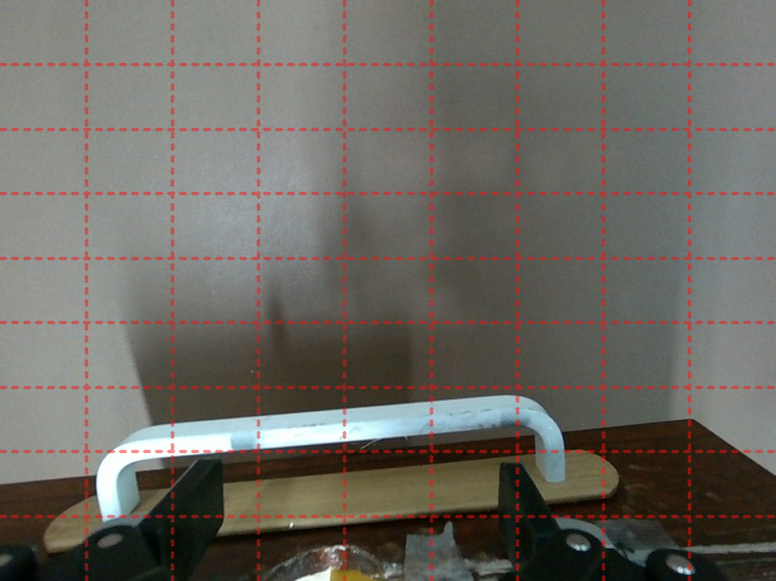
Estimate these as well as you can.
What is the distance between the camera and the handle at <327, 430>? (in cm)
roughly 16.5 centimeters
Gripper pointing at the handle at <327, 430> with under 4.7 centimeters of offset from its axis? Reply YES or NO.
YES
